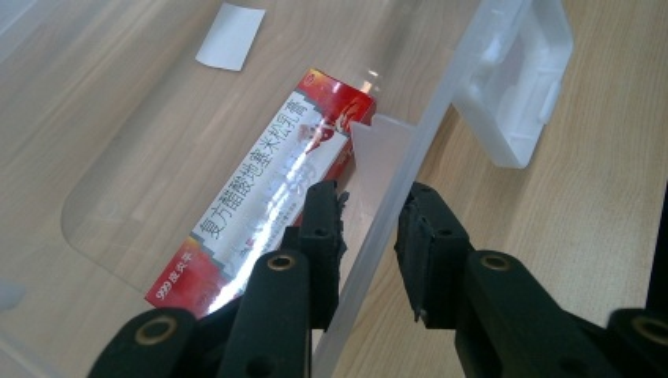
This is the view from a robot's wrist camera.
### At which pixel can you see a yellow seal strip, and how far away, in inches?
No yellow seal strip visible.

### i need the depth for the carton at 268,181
7.0 inches.

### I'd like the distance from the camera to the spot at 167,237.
7.5 inches.

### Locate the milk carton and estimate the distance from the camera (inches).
Milk carton not found.

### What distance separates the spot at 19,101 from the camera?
9.1 inches.

